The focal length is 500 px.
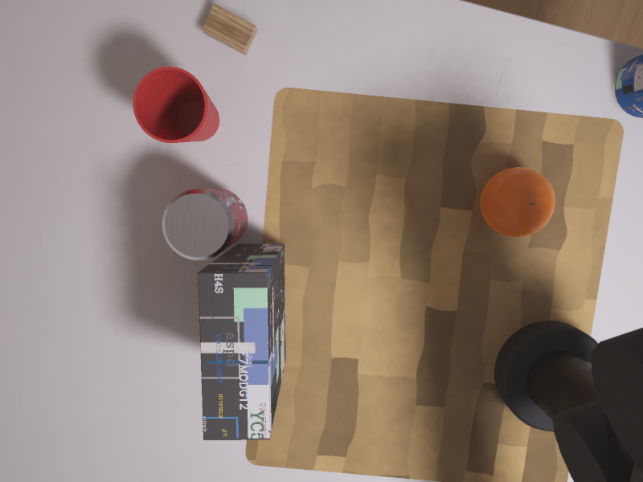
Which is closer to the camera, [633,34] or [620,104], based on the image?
[620,104]

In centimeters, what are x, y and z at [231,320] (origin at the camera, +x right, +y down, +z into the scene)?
(-7.8, 6.9, 42.6)

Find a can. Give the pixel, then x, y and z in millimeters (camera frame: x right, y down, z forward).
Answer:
(204, 222), at (-120, -19, 509)

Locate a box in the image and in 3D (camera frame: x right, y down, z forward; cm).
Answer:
[242, 341], at (-6.8, 8.6, 42.8)

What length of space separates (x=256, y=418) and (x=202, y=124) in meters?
0.285

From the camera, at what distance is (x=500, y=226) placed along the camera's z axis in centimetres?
56.3

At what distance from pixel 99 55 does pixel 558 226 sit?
1.967 feet

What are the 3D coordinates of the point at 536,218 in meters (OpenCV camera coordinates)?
(0.237, -0.025, 0.546)

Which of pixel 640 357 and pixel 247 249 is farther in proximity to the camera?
pixel 247 249

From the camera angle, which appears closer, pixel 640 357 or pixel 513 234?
pixel 640 357

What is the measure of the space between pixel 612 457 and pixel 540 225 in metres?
0.246

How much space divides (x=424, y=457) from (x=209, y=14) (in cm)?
61.4

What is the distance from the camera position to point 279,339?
542mm

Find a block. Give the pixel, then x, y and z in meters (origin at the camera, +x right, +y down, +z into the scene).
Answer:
[229,29], at (-0.107, -0.245, 0.574)

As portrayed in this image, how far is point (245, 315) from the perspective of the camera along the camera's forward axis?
425mm

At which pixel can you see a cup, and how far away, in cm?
(174, 107), 58.2 cm

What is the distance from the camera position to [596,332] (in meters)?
0.636

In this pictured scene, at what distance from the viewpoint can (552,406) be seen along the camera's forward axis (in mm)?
537

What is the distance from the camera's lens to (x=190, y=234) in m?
0.510

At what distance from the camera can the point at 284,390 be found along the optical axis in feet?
2.113

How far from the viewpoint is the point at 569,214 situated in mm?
618
